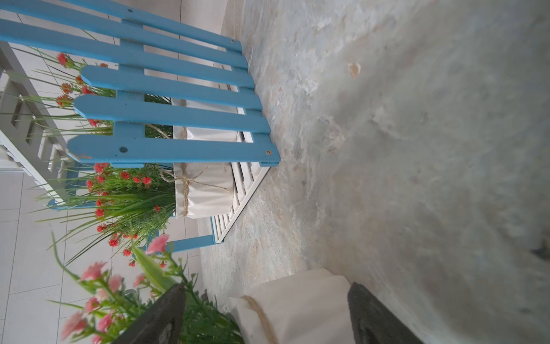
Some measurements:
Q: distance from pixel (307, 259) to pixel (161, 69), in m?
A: 0.240
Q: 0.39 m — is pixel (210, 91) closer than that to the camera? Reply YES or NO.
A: YES
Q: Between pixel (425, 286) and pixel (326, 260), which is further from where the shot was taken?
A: pixel (326, 260)
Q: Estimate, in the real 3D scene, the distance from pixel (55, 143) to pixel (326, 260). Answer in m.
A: 0.455
